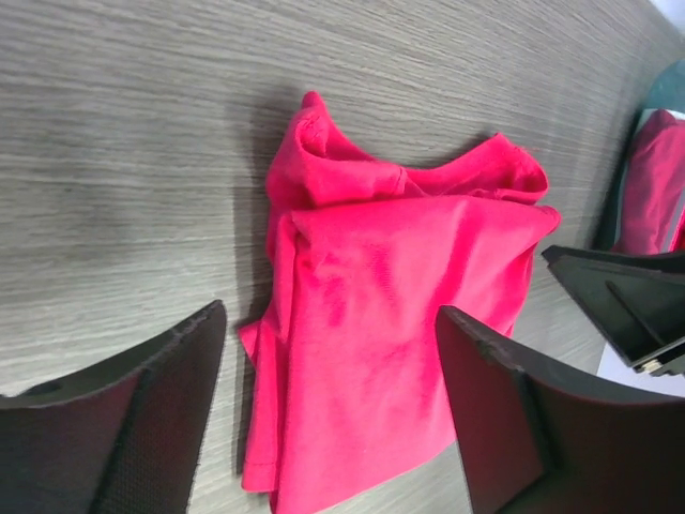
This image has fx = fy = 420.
Question: Distance of pixel [484, 403] from the lens? I need it in centimeters.
Answer: 10.1 cm.

Question: Is it more than 9 cm from the camera to pixel [302, 378]? Yes or no?
Answer: Yes.

Question: Say which is more distant from the camera: pixel [224, 77] or pixel [514, 197].
Answer: Pixel [514, 197].

Question: Am I right that pixel [456, 292] is closer to the camera than pixel [11, 348], or not? Yes or no?
Answer: No.

Question: I want to know how far pixel [549, 40] is from the camera. I need it in centimeters.
Answer: 33.0 cm.

Question: How far is pixel [302, 378] to pixel [456, 292]? I need it in centimeters.
Answer: 11.4 cm.

Question: Let me check the distance from pixel [224, 77] to pixel [484, 403]. I need it in centimeters.
Answer: 15.7 cm.

